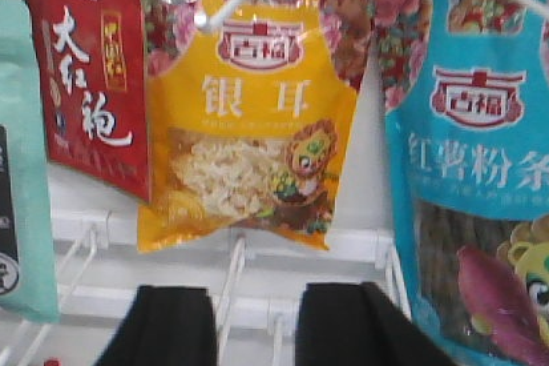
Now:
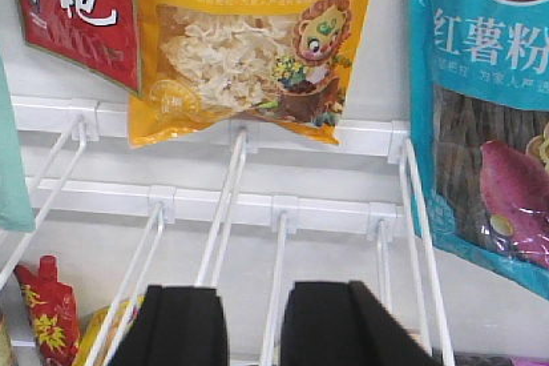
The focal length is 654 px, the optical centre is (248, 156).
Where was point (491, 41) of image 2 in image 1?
[457, 160]
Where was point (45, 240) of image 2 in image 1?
[51, 344]
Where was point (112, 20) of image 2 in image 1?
[128, 141]
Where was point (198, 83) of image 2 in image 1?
[202, 194]
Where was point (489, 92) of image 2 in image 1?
[460, 203]
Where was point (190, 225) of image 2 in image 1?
hidden
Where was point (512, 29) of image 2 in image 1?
[474, 150]
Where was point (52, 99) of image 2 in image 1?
[68, 209]
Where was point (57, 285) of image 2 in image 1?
out of view
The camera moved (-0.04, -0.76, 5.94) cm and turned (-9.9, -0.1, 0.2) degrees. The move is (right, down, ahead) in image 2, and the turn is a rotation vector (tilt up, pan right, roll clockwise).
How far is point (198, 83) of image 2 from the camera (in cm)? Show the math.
In image 1: (202, 194)
Lens distortion: small
Corrected for the turn = (202, 194) rotated by (9.9, 0.1, -0.2) degrees = (203, 81)
Shift in x = 203 - 198 = 5 px, too small to triangulate
Depth by eye ≈ 49.4 cm
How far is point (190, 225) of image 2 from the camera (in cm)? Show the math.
In image 1: hidden, so can't triangulate
Depth by eye ≈ 68.9 cm
